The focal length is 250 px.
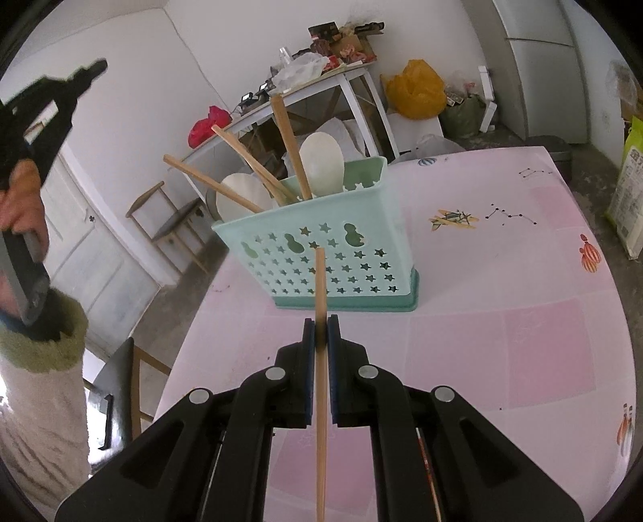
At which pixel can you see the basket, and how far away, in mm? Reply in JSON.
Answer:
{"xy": [343, 241], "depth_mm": 201}

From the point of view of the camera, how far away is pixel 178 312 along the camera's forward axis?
143.5 centimetres

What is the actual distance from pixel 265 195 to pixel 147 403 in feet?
4.849

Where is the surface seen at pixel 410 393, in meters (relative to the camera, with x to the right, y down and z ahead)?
(0.031, 0.043, 0.070)

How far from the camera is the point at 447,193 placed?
13.58 inches

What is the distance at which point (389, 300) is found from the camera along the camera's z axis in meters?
0.243

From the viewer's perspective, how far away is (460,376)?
0.169 meters

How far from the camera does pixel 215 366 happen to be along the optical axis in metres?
0.302

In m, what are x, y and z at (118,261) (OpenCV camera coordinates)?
(-1.613, -0.034, 1.513)

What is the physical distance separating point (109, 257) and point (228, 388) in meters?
1.957

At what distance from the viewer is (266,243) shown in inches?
9.32

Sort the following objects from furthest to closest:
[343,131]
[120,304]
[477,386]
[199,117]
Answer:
[199,117]
[120,304]
[343,131]
[477,386]

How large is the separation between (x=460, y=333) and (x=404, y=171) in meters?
0.358

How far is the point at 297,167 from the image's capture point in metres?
0.150

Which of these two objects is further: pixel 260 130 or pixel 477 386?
pixel 260 130

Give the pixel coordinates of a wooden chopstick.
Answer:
[320, 361]

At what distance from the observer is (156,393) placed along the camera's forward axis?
1.046 meters

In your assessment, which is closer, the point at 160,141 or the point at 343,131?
the point at 343,131

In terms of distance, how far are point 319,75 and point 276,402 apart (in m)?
1.069
